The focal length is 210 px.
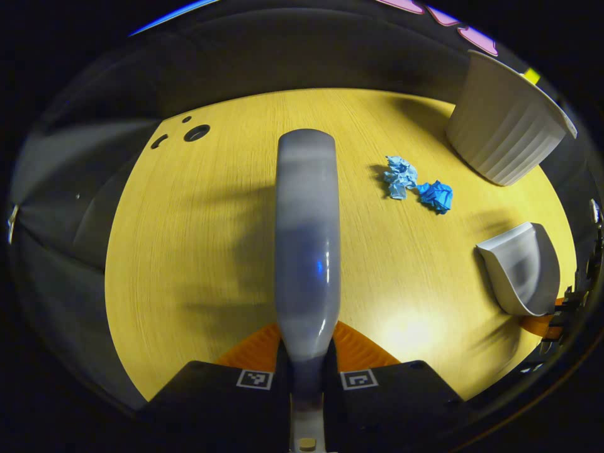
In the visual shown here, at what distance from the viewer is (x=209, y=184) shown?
0.260 metres

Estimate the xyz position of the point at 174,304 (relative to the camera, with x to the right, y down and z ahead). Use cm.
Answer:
(-15.5, 10.5, 19.1)

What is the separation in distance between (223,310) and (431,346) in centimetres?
23.9

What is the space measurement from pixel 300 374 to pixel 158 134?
0.557 meters

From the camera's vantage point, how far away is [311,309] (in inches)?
3.89

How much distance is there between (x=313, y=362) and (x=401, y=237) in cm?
17.8

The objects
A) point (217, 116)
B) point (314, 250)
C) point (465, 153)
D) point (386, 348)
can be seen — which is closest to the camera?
point (314, 250)

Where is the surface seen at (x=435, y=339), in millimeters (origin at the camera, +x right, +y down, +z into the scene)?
(151, 145, 156)

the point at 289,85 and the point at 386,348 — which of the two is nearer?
the point at 386,348

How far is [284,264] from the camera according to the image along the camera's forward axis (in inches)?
4.21

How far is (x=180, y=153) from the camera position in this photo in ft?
0.988

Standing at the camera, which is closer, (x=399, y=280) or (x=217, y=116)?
(x=399, y=280)

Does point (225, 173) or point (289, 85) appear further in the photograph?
point (289, 85)

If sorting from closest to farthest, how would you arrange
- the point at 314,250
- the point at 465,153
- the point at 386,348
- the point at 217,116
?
the point at 314,250, the point at 386,348, the point at 465,153, the point at 217,116

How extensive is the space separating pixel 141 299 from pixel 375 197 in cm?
35.1

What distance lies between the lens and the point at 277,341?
0.339 ft

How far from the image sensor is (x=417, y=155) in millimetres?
265

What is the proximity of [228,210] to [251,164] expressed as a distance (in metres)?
0.086

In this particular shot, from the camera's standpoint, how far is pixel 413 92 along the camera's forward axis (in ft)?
1.144

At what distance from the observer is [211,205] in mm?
244

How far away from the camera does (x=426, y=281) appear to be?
18.7cm

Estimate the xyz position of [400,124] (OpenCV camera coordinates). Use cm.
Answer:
(18.5, -22.2, 30.3)

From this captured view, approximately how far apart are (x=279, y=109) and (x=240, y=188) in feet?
0.738
